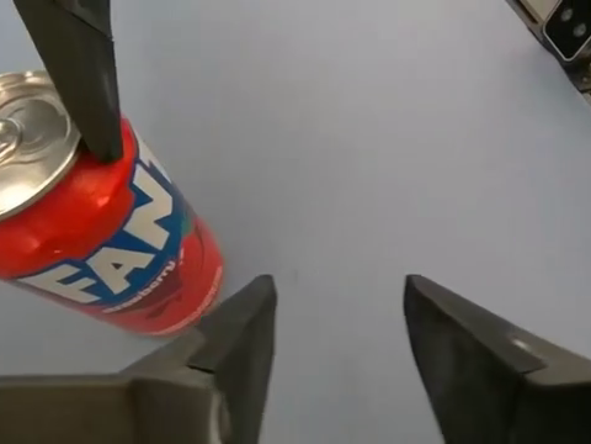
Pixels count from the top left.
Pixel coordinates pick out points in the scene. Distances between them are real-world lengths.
Can you estimate how far the point at (505, 183) is from the point at (20, 144)? 10.0 inches.
How much greater is the camera distance to the point at (191, 163) than to the point at (536, 398)? 8.2 inches.
Checking: how far is the point at (509, 74) from my camera right now? 12.0 inches.
